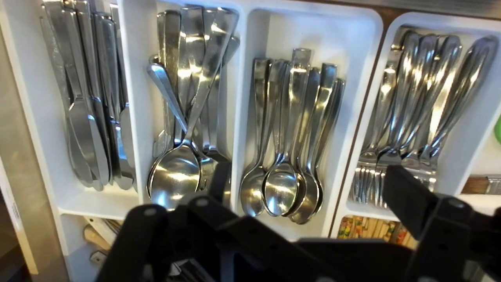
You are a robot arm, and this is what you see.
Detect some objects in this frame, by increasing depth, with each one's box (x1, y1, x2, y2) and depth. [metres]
- metal fork: [420, 37, 498, 191]; 0.285 m
- metal table knife: [63, 9, 110, 185]; 0.302 m
- metal fork: [373, 31, 420, 206]; 0.304 m
- metal spoon: [147, 63, 187, 132]; 0.309 m
- metal spoon: [240, 59, 287, 216]; 0.313 m
- metal spoon: [289, 64, 337, 224]; 0.314 m
- white cutlery tray: [331, 12, 501, 237]; 0.315 m
- metal table knife: [74, 0, 112, 184]; 0.319 m
- metal spoon: [310, 78, 346, 218]; 0.324 m
- metal spoon: [200, 36, 240, 152]; 0.335 m
- metal fork: [352, 50, 402, 203]; 0.344 m
- metal table knife: [110, 4, 135, 168]; 0.344 m
- metal spoon: [263, 49, 311, 215]; 0.347 m
- metal spoon: [150, 9, 238, 210]; 0.350 m
- metal table knife: [45, 2, 100, 179]; 0.358 m
- metal table knife: [40, 13, 93, 187]; 0.389 m
- metal table knife: [96, 14, 134, 190]; 0.392 m

